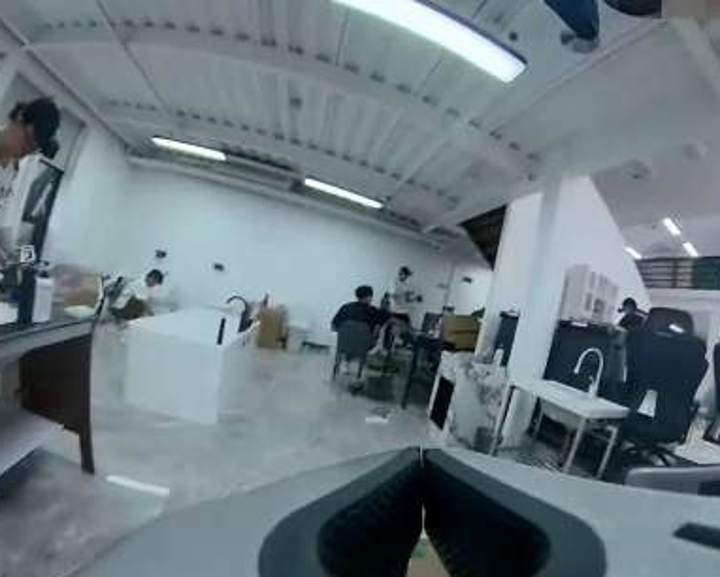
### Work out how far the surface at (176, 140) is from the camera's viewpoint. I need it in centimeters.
approximately 357 centimetres

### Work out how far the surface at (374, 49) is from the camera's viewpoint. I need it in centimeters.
approximately 184 centimetres

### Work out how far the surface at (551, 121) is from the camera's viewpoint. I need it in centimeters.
approximately 187 centimetres

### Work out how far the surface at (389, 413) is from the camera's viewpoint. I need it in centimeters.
approximately 267 centimetres

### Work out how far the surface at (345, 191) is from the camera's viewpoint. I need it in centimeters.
approximately 420 centimetres

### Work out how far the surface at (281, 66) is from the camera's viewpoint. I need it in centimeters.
approximately 201 centimetres

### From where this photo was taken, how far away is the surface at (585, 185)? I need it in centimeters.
approximately 311 centimetres

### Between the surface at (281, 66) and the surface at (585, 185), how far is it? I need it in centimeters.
approximately 391 centimetres

